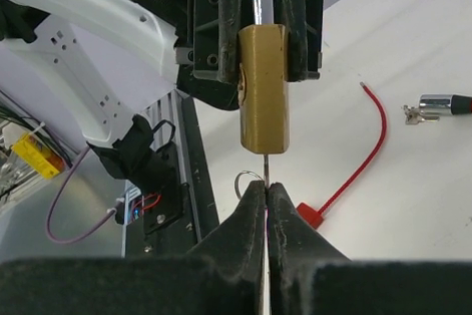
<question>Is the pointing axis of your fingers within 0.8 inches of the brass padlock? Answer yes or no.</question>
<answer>No.</answer>
